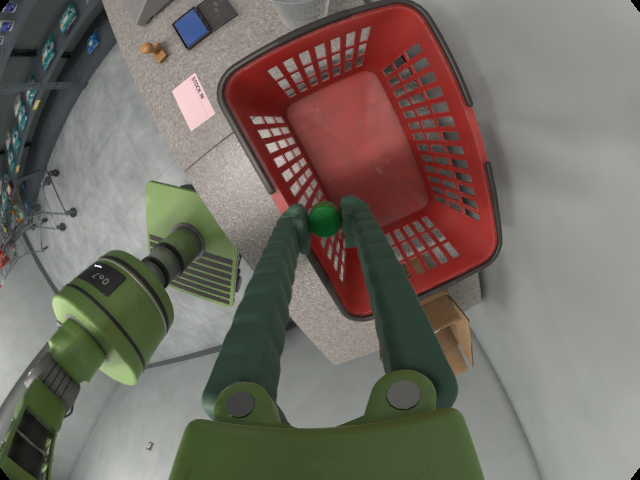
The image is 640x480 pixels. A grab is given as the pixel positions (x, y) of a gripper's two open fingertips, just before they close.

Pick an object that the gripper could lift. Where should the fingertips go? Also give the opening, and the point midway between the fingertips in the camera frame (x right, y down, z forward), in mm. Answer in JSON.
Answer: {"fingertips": [[143, 60], [160, 38]], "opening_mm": 68, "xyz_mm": [-398, -449, 325]}

